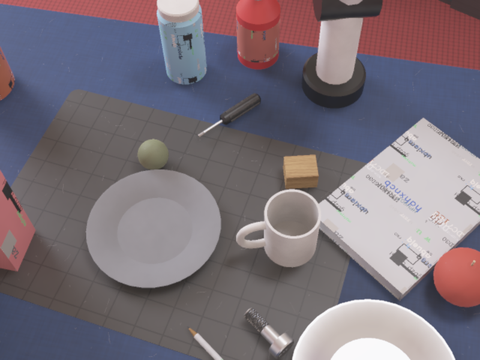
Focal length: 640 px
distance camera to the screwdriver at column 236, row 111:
94.0 cm
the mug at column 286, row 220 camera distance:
85.2 cm
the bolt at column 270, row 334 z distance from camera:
75.0 cm
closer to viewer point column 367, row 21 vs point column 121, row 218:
point column 121, row 218
